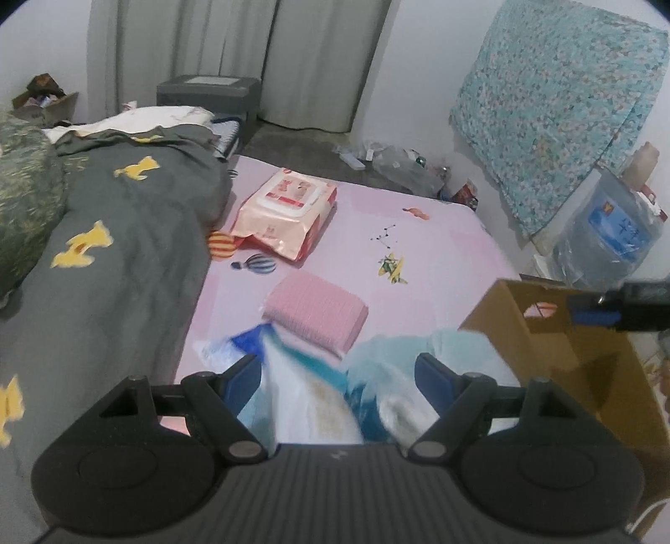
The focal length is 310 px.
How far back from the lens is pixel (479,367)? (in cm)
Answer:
About 25.0 cm from the camera.
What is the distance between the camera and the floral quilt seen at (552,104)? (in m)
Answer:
Roughly 0.970 m.
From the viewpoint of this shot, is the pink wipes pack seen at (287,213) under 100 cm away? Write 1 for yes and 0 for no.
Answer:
1
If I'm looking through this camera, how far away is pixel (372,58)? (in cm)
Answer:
About 171.9 cm.
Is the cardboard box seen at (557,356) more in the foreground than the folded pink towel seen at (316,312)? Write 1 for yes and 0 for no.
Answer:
0
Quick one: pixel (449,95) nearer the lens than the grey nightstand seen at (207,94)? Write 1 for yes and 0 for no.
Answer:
0
